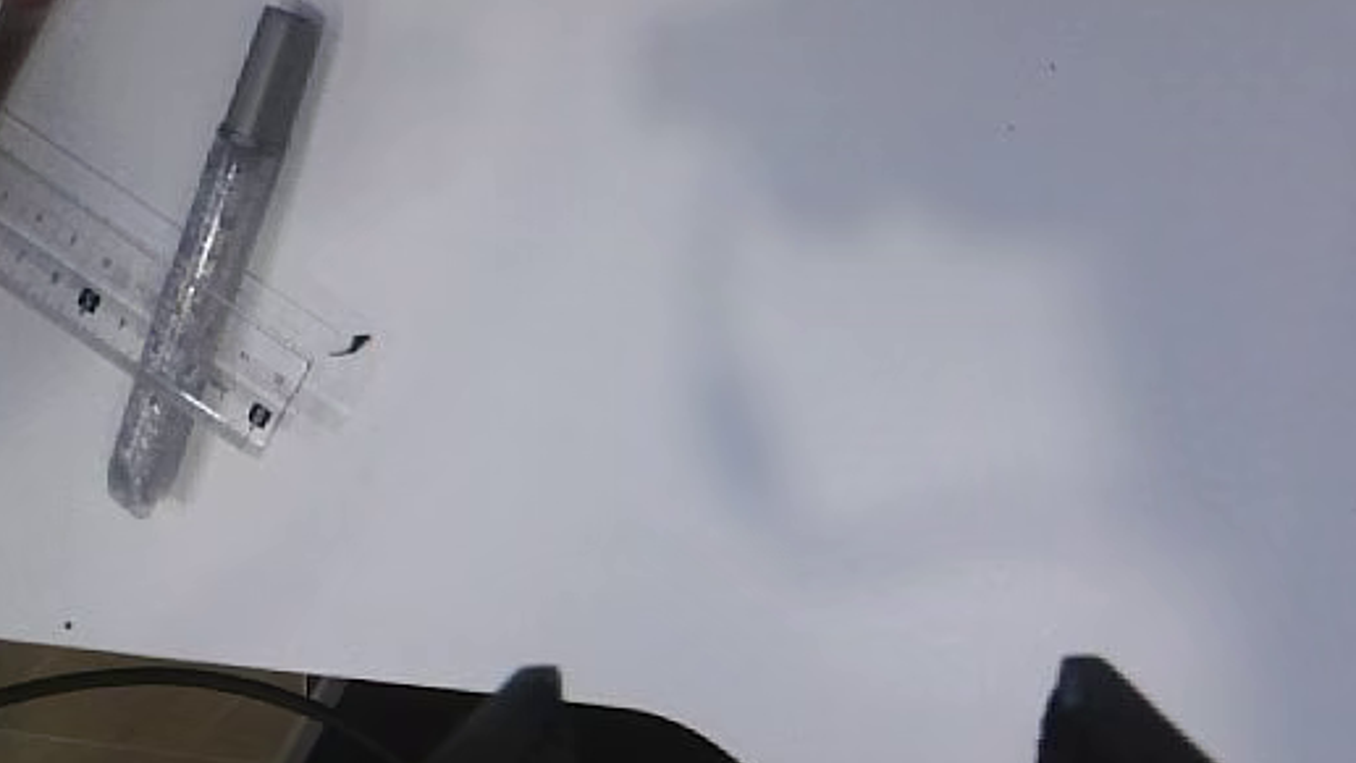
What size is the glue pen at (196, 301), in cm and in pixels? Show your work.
Actual size ≈ 12.9 cm
Opposite edges: (126, 508), (295, 12)
Apparent size = √((295 − 126)² + (508 − 12)²) = 524 px
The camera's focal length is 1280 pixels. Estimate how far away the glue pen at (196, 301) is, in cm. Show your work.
Depth = focal length × actual size / apparent size = 1280 × 12.9 / 524 = 31.5 cm
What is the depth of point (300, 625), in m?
0.333
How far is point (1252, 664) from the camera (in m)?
0.302
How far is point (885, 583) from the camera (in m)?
0.311
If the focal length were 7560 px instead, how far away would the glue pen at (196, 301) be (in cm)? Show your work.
Depth = focal length × actual size / apparent size = 7560 × 12.9 / 524 = 186.1 cm
